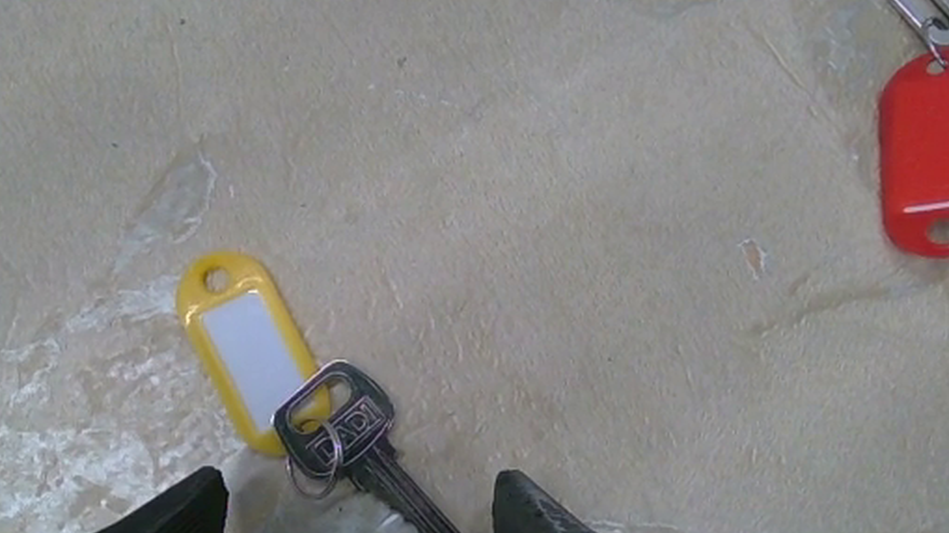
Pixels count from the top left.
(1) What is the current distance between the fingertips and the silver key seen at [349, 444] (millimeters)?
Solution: 13 mm from the fingertips.
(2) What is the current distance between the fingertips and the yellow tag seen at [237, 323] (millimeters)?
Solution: 47 mm from the fingertips.
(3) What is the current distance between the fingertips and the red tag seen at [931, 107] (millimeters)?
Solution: 156 mm from the fingertips.
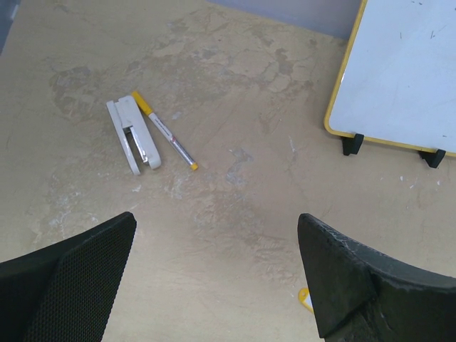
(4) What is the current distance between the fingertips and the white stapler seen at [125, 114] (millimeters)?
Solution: 273 mm from the fingertips.
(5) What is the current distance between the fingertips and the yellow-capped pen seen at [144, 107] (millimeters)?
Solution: 291 mm from the fingertips.
